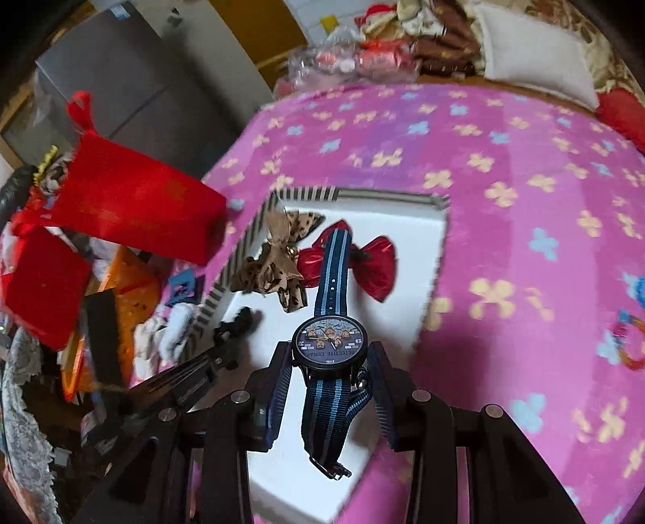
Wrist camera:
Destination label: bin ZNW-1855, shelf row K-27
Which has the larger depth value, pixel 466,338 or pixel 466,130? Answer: Pixel 466,130
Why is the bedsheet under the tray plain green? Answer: It isn't plain green; the bedsheet is pink and purple with yellow and blue flowers.
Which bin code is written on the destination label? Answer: The bin code on the label is ZNW-1855.
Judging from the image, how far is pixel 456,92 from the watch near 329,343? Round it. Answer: Roughly 0.57 m
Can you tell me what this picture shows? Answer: A black two-jawed gripper holds a wristwatch with a striped blue and black strap above a white tray with hair bows in it, on a pink floral bedsheet with assorted household items around.
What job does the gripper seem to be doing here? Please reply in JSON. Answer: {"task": "picking up or placing a wristwatch", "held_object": "wristwatch", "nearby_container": "white tray with a patterned rim"}
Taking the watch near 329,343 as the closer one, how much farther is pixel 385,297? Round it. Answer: Roughly 0.11 m
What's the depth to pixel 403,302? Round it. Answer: Roughly 0.21 m
